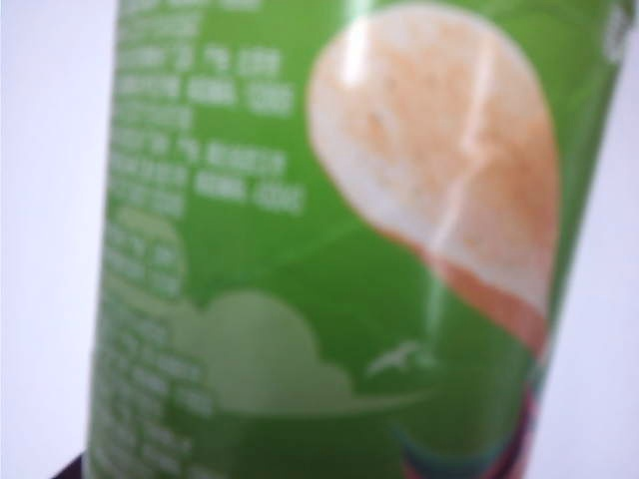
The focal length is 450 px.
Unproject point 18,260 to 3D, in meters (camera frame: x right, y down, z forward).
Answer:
(-0.179, 0.012, 0.264)

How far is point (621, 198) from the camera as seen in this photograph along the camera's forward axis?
8.37 inches

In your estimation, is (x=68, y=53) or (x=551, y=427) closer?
(x=551, y=427)

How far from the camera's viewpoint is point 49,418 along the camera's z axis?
0.799ft

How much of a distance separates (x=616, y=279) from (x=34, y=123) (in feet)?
1.089

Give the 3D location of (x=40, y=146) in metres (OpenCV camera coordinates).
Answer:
(-0.174, -0.057, 0.275)

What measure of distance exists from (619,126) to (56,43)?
1.071 ft

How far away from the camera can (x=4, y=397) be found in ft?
0.821

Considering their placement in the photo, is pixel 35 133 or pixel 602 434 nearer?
pixel 602 434

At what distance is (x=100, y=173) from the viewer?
0.875 ft

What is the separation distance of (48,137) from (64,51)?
5.7 cm

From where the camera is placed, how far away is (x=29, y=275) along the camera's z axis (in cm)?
26.1

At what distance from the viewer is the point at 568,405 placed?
0.202 meters

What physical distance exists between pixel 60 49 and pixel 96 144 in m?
0.072

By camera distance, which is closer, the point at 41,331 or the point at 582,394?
the point at 582,394

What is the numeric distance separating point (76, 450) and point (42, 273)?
99 mm

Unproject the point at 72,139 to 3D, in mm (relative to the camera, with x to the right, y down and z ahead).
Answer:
(-153, -61, 273)

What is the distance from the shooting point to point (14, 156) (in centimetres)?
27.7

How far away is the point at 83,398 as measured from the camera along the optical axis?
0.243m

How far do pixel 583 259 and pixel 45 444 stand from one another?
11.35 inches

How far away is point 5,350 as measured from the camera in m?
0.255
